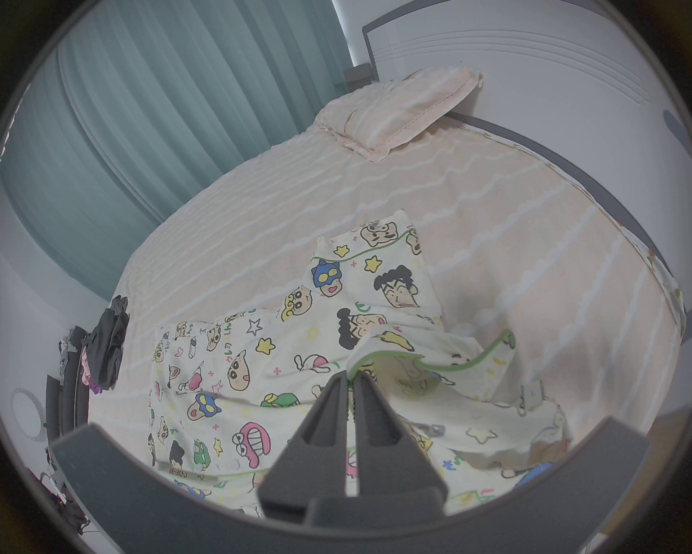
depth reading for pixel (309, 315) ... 21.3 cm.
distance camera to pixel (295, 391) ... 17.4 cm.
pixel (247, 139) behind pixel (363, 320) (depth) ... 76.4 cm.
range pixel (295, 391) to pixel (247, 139) ... 141.2 cm.
camera-to-pixel (329, 229) distance ... 29.5 cm.
camera-to-pixel (504, 326) distance ... 15.0 cm.
